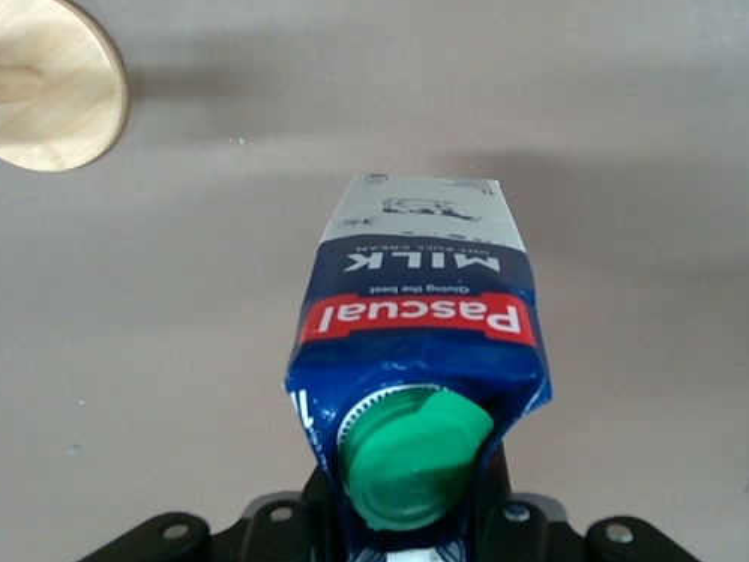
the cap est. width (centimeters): 2.7
